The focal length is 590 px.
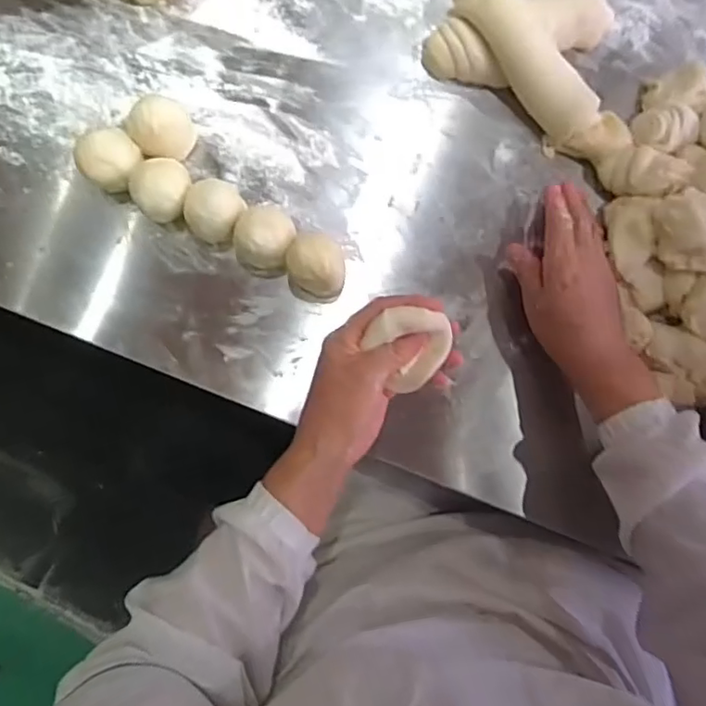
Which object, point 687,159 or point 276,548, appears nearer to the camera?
point 276,548

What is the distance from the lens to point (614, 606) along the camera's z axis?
0.517 m

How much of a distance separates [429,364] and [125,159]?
32.4 cm

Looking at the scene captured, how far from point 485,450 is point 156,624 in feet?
1.014

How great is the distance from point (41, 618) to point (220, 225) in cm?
101.6

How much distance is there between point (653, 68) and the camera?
1.918 feet

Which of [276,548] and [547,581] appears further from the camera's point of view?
[547,581]

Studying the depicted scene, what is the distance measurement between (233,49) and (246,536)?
46.3 cm

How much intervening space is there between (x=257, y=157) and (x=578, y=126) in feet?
0.993

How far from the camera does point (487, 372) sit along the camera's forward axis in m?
0.548

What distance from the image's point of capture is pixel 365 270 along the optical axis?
1.838ft

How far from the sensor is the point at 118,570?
4.255 ft

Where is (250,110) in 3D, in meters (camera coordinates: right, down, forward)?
(-0.100, -0.236, 0.575)

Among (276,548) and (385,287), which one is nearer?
(276,548)

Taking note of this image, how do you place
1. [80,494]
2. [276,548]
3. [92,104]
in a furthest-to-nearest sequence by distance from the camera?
1. [80,494]
2. [92,104]
3. [276,548]

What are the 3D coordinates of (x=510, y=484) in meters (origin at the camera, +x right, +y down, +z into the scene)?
(0.145, 0.120, 0.540)

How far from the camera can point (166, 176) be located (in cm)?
51.5

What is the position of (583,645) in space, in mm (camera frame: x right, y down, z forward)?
(184, 233, 470)

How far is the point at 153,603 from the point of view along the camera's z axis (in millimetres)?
420

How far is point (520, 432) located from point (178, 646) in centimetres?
33.2

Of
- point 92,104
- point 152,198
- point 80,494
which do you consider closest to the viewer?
point 152,198

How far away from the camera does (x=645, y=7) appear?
60.4 cm

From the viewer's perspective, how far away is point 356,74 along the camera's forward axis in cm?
58.6
